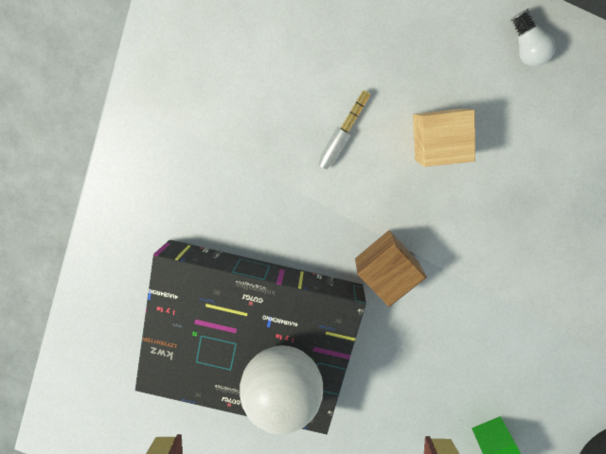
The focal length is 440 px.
The distance from the camera to the ball at (281, 390) is 0.275 m.
In this image, the depth of the bulb at (532, 40) is roughly 0.273 m.
Looking through the camera, the block at (389, 269) is about 0.303 m away.
Of the box at (238, 322) and the point at (92, 106), the shallower in depth is the box at (238, 322).
